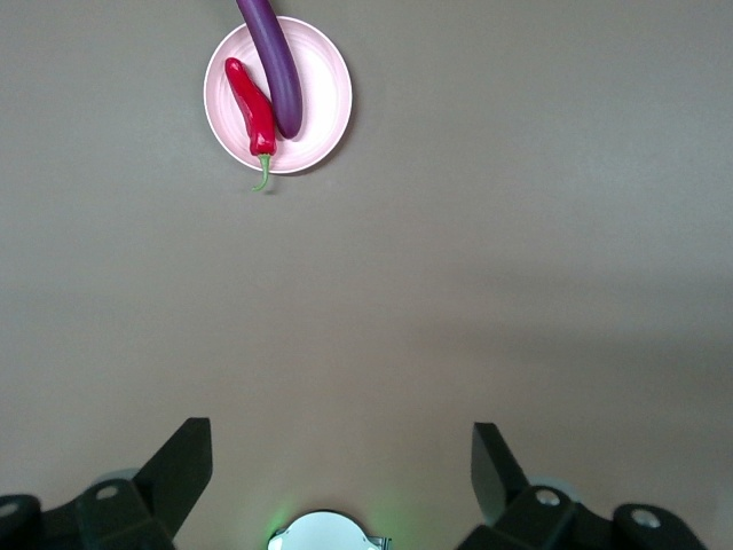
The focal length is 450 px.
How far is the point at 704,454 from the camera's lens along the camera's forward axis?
681mm

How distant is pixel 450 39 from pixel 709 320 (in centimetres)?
54.5

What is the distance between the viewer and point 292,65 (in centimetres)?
56.0

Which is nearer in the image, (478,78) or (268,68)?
(268,68)

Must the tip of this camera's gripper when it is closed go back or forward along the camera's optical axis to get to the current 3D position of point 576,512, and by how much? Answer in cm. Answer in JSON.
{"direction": "back", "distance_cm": 6.4}

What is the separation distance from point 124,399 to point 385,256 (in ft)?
1.551

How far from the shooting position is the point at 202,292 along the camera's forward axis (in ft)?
2.174

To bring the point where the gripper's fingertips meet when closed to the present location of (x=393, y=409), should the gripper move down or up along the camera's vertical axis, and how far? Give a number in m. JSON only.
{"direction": "down", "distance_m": 0.138}

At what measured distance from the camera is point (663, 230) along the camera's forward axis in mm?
620

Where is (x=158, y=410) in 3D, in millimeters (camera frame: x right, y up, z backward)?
(-336, -208, -701)

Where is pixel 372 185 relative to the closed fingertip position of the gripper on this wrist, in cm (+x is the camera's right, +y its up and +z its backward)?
(1.4, 19.6, -46.1)

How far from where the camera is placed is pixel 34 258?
661 mm

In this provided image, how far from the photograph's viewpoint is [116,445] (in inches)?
28.17

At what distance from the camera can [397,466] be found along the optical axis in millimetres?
704

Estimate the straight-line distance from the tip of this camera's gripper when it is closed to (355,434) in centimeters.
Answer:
56.2

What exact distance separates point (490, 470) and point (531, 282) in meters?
0.557

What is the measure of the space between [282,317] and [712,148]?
2.120 ft

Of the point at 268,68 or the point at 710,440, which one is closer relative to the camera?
the point at 268,68

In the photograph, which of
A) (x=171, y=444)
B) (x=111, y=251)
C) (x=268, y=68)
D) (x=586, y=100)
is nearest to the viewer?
(x=171, y=444)

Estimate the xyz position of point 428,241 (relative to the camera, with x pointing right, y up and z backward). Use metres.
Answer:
(0.084, 0.055, -0.637)

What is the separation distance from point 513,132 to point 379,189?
199 mm

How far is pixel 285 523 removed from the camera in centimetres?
73.1

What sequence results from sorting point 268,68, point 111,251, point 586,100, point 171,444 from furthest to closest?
point 111,251 > point 586,100 > point 268,68 > point 171,444

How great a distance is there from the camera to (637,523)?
93 mm

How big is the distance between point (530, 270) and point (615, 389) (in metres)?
0.228

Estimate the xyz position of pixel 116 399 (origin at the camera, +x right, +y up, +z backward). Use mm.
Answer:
(-404, -190, -700)
